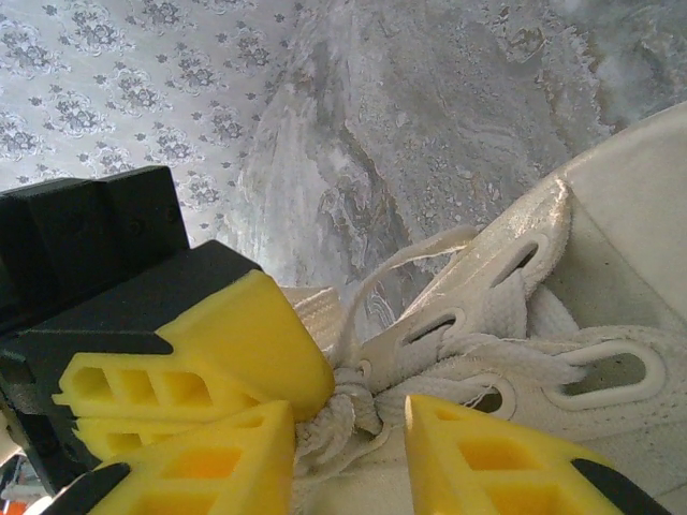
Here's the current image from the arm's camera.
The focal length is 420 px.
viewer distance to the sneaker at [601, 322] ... 3.7 in
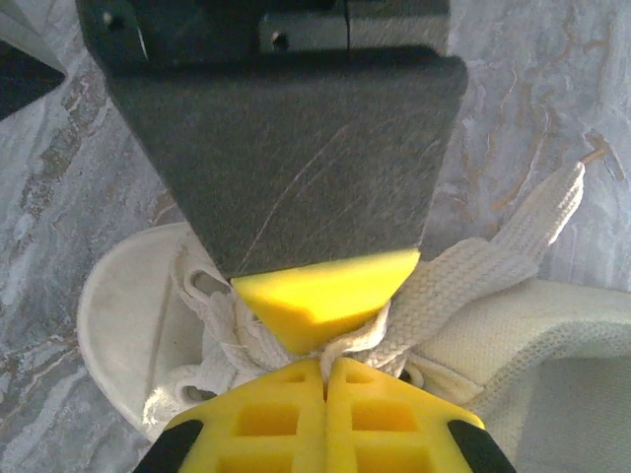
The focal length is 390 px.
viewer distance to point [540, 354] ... 3.7 in
